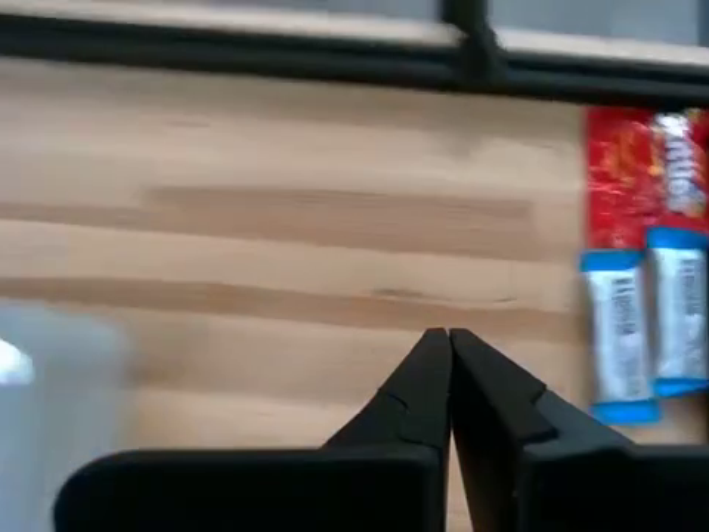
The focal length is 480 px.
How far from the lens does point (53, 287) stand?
28.9 cm

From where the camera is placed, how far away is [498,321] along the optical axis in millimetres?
260

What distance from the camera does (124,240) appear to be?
288 millimetres

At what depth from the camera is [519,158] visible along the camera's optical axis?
0.270 m

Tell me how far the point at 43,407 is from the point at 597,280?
1.020 ft

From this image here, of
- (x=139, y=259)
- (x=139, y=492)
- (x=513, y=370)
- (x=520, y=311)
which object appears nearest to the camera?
(x=139, y=492)

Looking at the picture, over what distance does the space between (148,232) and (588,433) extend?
0.275 m

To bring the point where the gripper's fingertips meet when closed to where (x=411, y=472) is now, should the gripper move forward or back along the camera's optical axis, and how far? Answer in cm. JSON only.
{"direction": "back", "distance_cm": 7.3}

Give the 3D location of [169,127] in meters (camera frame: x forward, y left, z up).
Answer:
(0.294, 0.108, 0.081)

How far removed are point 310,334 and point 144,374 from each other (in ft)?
0.309

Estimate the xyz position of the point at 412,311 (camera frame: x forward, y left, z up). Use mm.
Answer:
(266, -33, -25)

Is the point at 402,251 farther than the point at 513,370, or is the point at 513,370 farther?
the point at 402,251

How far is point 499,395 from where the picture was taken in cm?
7.0

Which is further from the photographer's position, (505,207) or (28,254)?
(28,254)

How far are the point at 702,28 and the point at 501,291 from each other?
209 millimetres

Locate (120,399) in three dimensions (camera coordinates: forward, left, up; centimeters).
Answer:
(27.6, 12.7, -7.3)

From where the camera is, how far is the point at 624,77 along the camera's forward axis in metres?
0.256

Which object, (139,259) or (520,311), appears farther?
(139,259)

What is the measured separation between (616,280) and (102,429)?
0.292m

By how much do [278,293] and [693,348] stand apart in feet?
0.751

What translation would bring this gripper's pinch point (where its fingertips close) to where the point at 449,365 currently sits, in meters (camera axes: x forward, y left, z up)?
(-0.025, 0.006, 0.001)

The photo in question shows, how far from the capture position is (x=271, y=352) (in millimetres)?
271

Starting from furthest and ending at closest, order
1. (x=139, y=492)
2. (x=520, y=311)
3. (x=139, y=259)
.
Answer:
(x=139, y=259) > (x=520, y=311) > (x=139, y=492)

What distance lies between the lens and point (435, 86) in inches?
10.83

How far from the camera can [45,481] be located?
10.77 inches

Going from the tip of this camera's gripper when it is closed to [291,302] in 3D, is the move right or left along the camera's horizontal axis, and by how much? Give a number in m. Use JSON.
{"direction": "left", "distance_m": 0.057}

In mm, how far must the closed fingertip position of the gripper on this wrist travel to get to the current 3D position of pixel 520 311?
168
